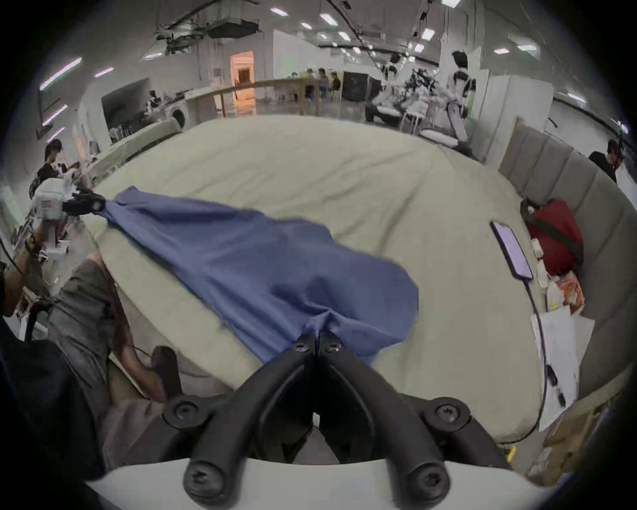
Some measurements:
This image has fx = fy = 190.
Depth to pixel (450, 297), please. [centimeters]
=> Roughly 20 centimeters from the viewpoint.
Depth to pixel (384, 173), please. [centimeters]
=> Roughly 41 centimeters from the viewpoint.
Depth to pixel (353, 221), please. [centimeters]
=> Roughly 28 centimeters from the viewpoint.
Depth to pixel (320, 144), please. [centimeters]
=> Roughly 52 centimeters from the viewpoint.
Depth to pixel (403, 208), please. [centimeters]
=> Roughly 32 centimeters from the viewpoint.
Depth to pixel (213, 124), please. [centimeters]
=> Roughly 94 centimeters from the viewpoint.
